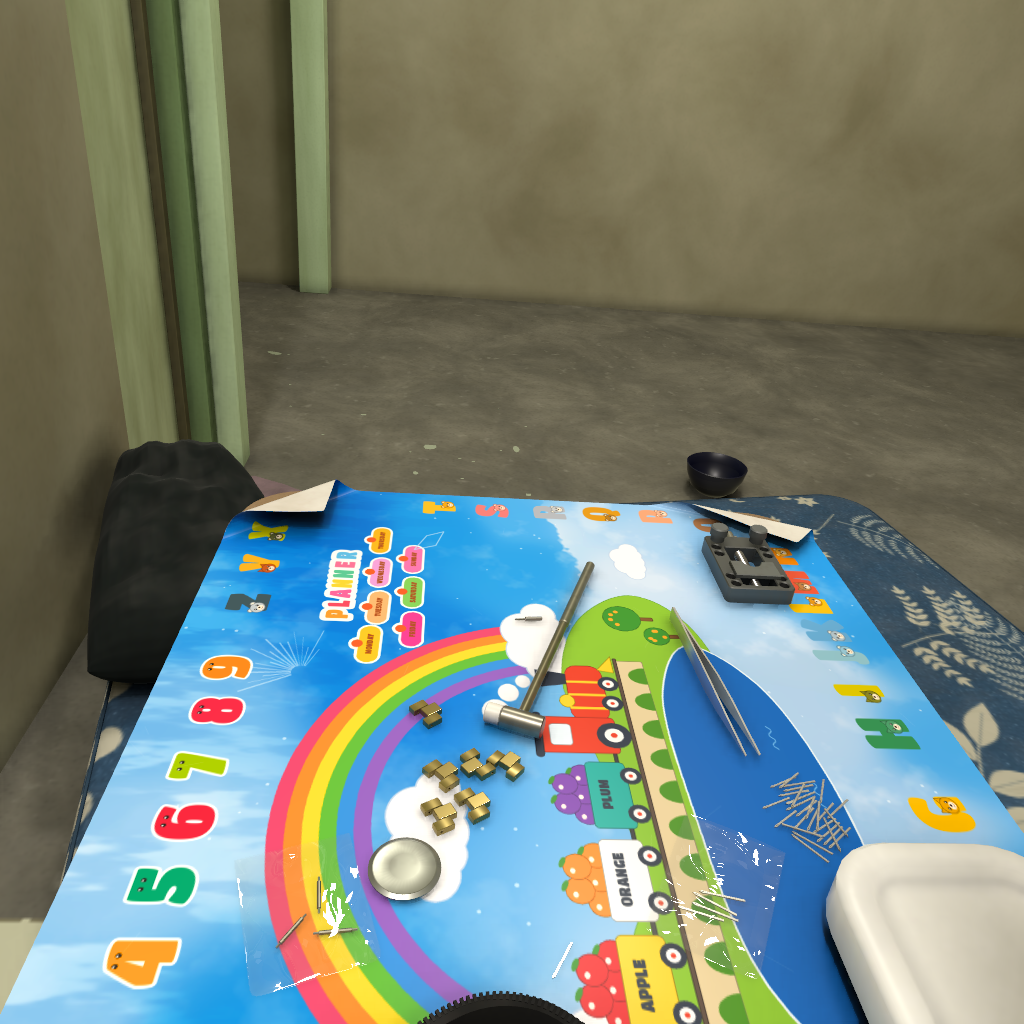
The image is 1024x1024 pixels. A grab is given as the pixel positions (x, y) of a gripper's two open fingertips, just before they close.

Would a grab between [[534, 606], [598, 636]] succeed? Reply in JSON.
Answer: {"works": true}

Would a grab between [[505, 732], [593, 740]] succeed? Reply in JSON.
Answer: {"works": false, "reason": "finger_hits_object"}

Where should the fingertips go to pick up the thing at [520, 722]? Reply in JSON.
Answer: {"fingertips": [[527, 638], [579, 659]]}

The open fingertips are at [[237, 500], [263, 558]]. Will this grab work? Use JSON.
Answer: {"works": false, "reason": "blocked"}

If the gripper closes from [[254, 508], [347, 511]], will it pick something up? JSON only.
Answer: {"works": true}

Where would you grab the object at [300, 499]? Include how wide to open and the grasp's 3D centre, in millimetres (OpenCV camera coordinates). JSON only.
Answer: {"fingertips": [[249, 506], [354, 516]], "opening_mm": 71, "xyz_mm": [-141, 0, 567]}

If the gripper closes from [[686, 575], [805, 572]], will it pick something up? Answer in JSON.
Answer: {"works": true}

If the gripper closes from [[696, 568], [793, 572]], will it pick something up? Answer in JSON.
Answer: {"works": true}

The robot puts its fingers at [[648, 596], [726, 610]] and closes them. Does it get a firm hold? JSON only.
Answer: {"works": false, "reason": "misses"}

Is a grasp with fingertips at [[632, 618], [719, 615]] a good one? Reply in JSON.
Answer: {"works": false, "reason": "off_balance"}

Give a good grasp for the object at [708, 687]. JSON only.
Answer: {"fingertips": [[679, 681], [732, 678]]}

